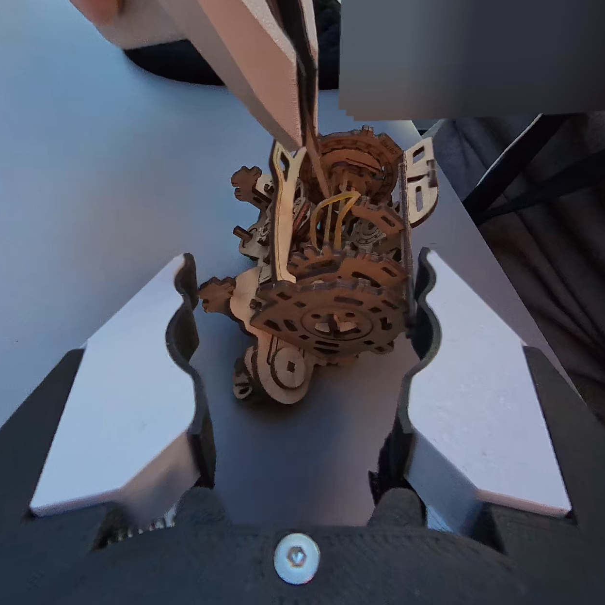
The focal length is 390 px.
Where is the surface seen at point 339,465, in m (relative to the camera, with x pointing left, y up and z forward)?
(-0.015, -0.065, 0.159)

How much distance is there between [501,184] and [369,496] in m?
0.21

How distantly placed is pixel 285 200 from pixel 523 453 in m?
0.10

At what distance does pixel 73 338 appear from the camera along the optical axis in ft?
0.53

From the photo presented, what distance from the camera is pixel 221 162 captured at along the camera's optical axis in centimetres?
22.6

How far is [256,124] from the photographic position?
0.25 m

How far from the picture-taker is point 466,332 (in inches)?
3.65

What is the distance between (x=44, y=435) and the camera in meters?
0.07

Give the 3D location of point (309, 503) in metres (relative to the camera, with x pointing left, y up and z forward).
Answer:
(-0.003, -0.075, 0.150)

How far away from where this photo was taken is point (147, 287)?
111mm

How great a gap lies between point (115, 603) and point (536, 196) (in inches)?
10.04

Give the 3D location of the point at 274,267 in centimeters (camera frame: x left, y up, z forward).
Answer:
(0.9, 1.1, 12.3)

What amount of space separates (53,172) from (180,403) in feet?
0.59

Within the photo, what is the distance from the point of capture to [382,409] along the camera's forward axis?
174 mm

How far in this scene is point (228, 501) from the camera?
145 mm

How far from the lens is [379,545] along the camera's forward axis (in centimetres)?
5.2
